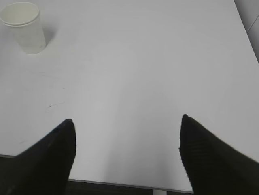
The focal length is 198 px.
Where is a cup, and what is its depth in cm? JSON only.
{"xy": [25, 27], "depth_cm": 38.9}
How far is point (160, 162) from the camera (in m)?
0.331
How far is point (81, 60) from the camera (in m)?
0.441
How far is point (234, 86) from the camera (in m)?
0.432
